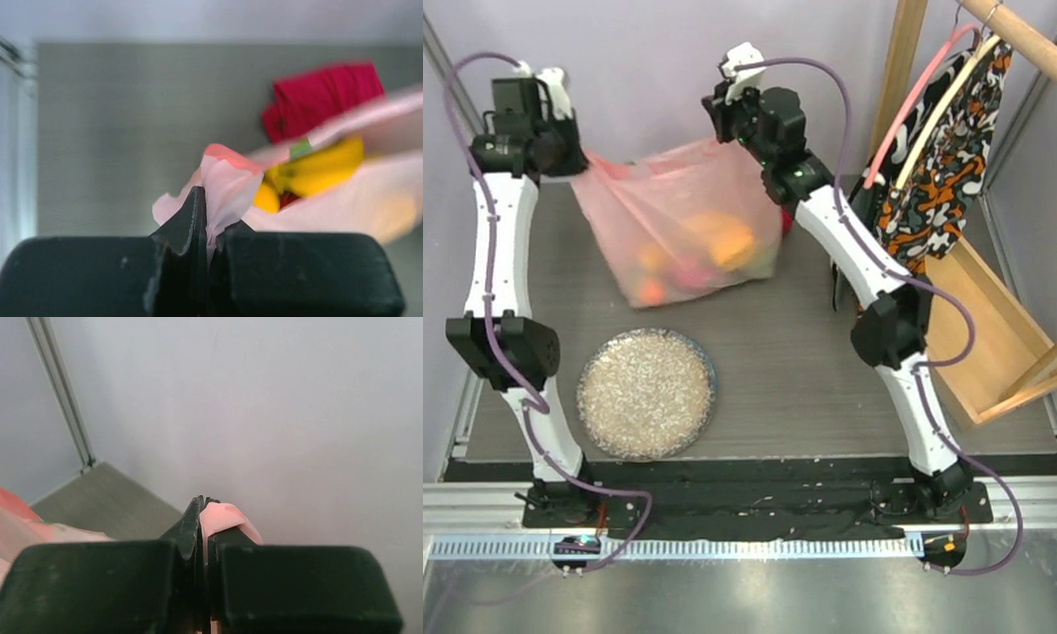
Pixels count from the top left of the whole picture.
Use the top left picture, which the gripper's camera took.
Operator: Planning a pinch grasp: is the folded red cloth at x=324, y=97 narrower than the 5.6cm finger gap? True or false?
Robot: false
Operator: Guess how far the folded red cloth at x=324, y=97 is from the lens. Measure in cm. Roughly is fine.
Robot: 47cm
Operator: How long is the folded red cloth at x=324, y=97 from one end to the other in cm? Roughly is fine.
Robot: 22cm
